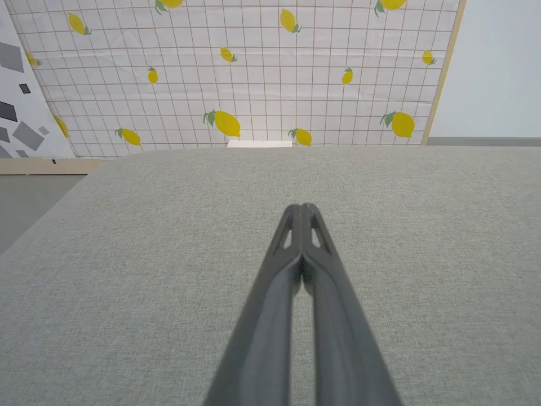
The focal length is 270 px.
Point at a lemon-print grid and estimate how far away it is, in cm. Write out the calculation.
Location: (277, 89)
Edge pixels: (38, 79), (438, 79)
Size in the image = 438 − 38 = 400 px
Actual size ≈ 125.0 cm
Depth = focal length × actual size ÷ size in the image = 270 × 125.0 ÷ 400 = 84.4 cm
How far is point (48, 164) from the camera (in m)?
1.013
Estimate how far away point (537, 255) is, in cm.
23.7
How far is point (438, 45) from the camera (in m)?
0.789
